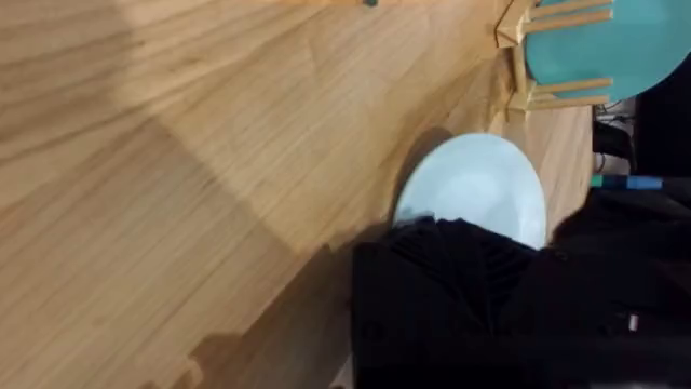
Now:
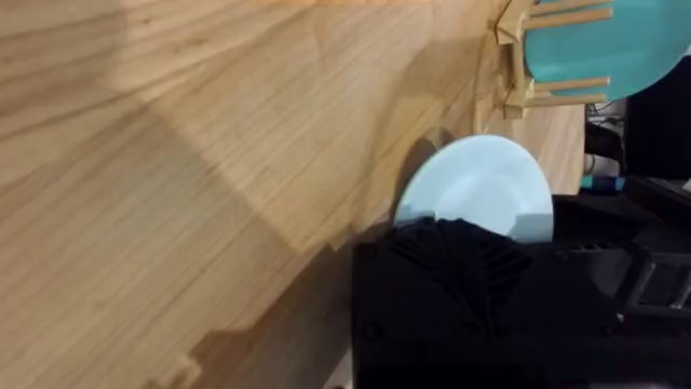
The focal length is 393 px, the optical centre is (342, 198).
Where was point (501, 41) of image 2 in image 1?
[501, 45]
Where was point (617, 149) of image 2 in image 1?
[626, 148]
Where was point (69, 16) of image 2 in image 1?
[66, 42]
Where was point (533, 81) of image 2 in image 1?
[536, 84]
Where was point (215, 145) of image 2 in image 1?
[211, 160]
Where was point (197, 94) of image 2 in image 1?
[192, 111]
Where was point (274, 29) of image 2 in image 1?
[269, 45]
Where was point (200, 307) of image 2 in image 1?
[199, 319]
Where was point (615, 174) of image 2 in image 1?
[626, 173]
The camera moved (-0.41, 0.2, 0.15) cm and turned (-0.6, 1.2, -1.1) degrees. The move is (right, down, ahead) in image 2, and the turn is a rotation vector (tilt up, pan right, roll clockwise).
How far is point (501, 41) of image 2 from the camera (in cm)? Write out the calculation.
Same point in image 1: (501, 45)
Lens distortion: small
Without the rotation = (501, 45) rotated by (0.6, -1.2, 1.1) degrees = (495, 45)
Shift in x = 495 - 501 = -6 px, too small to triangulate
Estimated depth ≈ 30.4 cm
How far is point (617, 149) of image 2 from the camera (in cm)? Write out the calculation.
Same point in image 1: (626, 148)
Lens distortion: small
Without the rotation = (626, 148) rotated by (0.6, -1.2, 1.1) degrees = (615, 150)
Shift in x = 615 - 617 = -2 px, too small to triangulate
Estimated depth ≈ 126.1 cm
